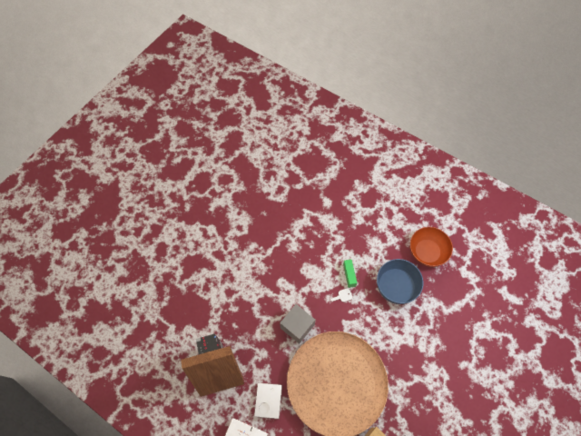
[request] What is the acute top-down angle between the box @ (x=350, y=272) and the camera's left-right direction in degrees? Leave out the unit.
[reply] 81
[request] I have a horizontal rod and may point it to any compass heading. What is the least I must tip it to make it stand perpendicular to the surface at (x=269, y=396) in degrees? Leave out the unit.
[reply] 90
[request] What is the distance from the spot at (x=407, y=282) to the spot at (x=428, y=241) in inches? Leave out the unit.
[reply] 4.9
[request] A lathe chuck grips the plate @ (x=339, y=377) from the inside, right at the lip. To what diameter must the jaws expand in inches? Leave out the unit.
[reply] 8.4
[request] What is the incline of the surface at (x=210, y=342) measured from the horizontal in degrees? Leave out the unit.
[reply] 0
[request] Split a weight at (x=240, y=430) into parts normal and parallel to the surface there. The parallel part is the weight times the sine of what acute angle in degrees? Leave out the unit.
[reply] 0
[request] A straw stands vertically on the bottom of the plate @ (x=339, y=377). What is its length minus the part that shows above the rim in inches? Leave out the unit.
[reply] 0.8
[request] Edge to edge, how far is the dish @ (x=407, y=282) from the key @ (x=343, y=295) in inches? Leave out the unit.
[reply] 2.5
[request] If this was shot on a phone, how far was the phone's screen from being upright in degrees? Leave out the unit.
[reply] 65
